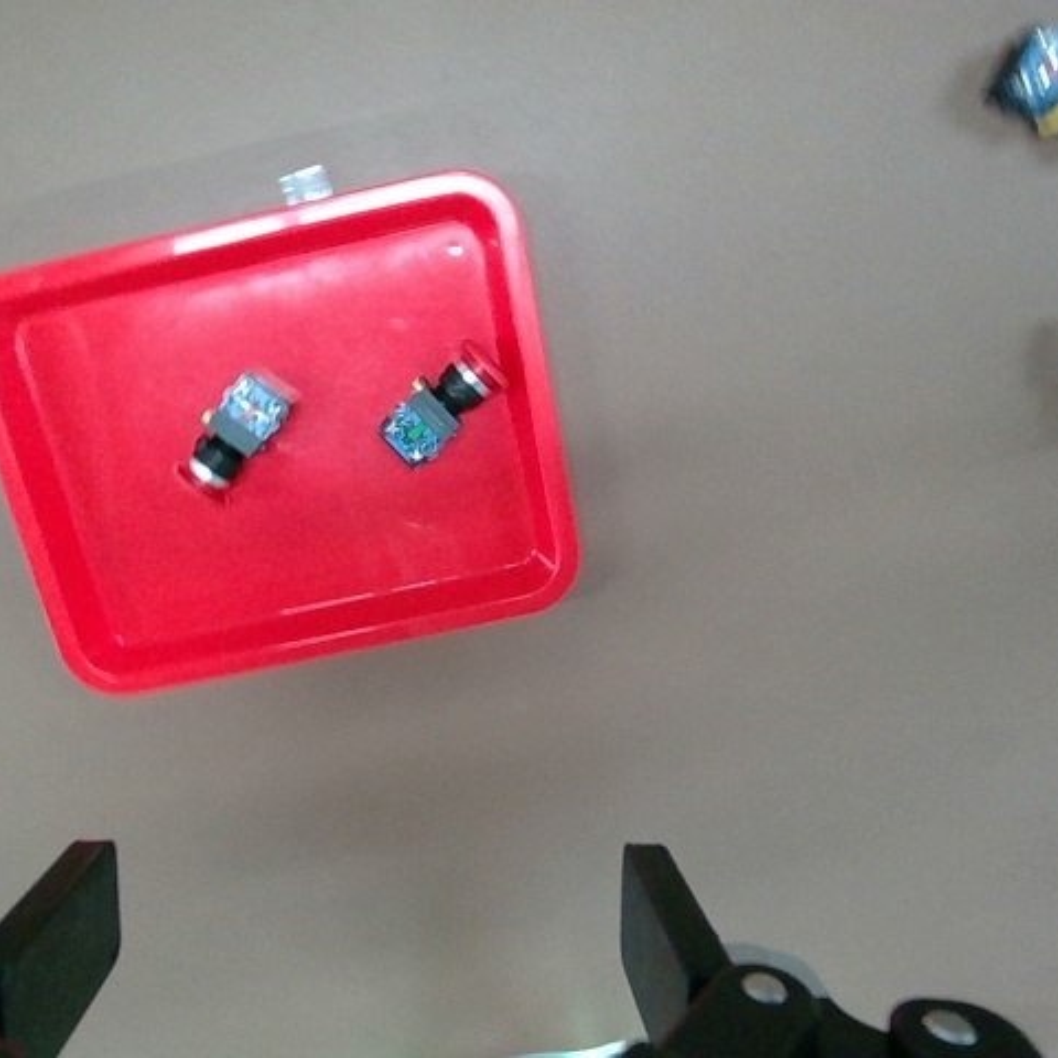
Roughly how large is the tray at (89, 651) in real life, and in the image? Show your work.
Actual size: about 33.2 cm
Opposite edges: (6, 498), (549, 379)
Size in pixels = sqrt((549 - 6)^2 + (498 - 379)^2) = 556 px
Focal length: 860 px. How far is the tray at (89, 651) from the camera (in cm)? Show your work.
Distance from the camera = focal length * actual size / size in pixels = 860 * 33.2 / 556 = 51.4 cm
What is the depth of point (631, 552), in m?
0.551
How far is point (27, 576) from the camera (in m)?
0.551
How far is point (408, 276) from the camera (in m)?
0.505
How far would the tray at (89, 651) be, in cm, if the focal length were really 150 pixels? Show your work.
Distance from the camera = focal length * actual size / size in pixels = 150 * 33.2 / 556 = 9.0 cm
